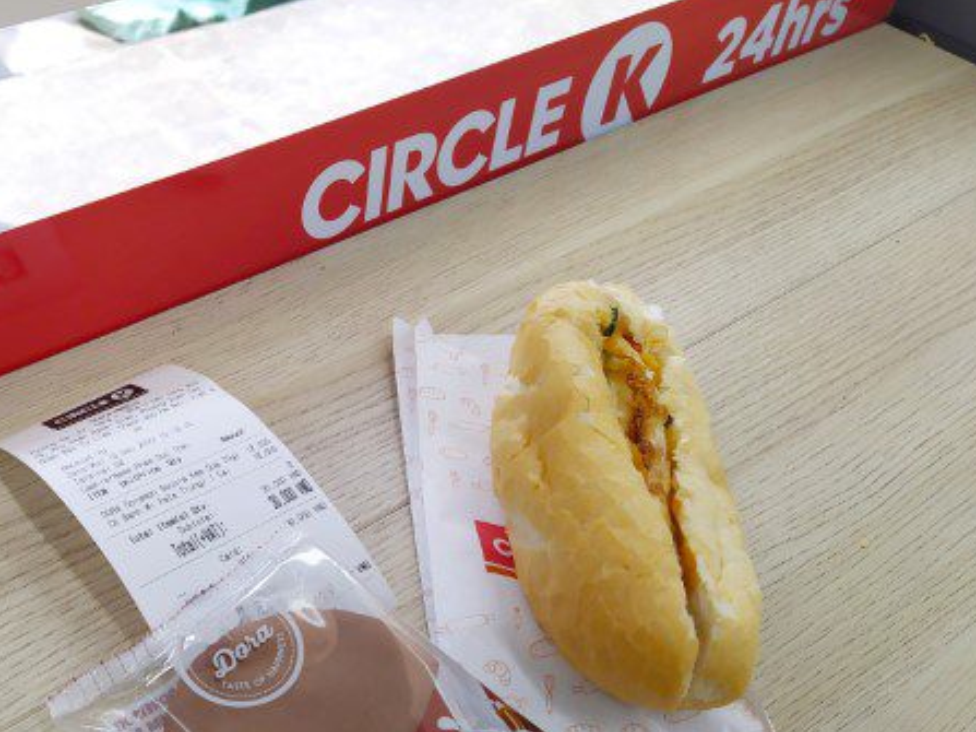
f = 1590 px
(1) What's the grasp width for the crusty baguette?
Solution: 2.8 inches
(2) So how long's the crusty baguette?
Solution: 5.6 inches
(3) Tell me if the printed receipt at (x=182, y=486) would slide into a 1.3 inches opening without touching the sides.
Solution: No
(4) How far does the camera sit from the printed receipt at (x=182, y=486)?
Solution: 21.0 inches
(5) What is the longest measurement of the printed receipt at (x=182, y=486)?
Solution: 5.4 inches
